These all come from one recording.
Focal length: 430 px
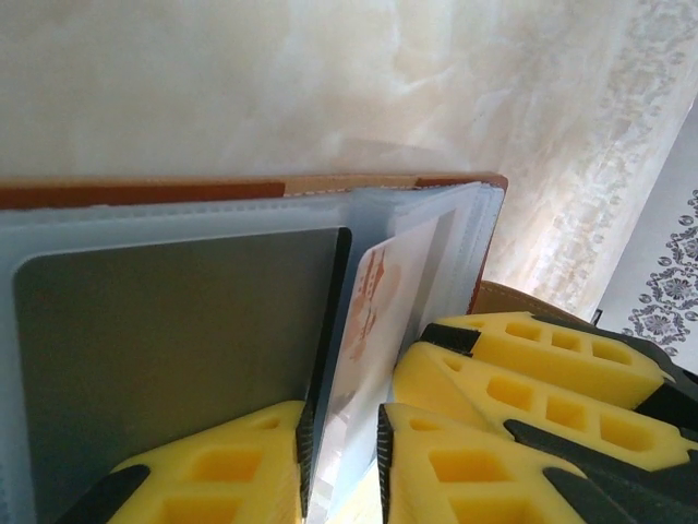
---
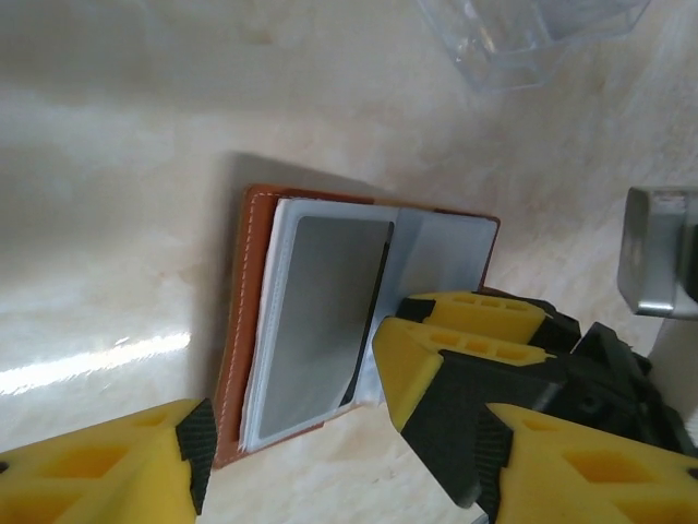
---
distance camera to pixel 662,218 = 12.5cm
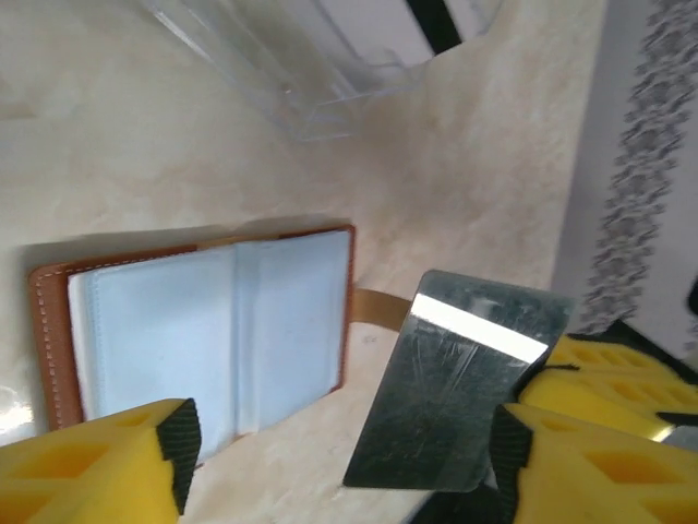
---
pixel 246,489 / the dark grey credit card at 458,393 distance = 15.4cm
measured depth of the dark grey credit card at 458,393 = 13.6cm
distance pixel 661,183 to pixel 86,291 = 67.9cm
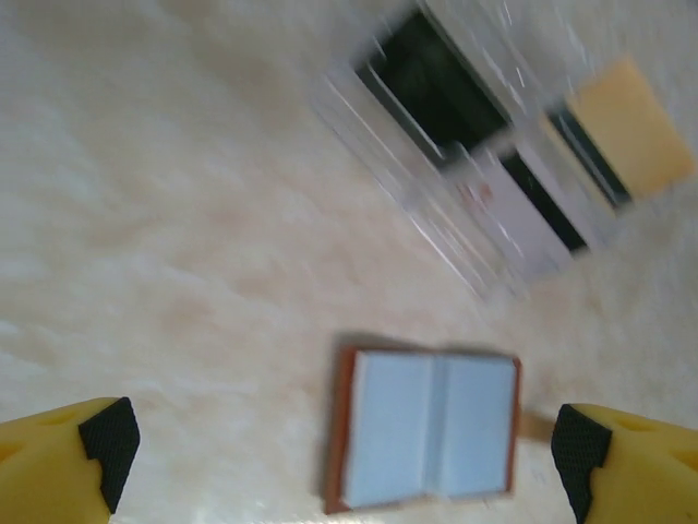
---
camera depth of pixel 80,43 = 23.3cm
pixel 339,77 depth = 29.1cm
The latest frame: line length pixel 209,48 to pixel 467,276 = 23.3cm
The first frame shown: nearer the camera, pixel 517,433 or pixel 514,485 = Pixel 514,485
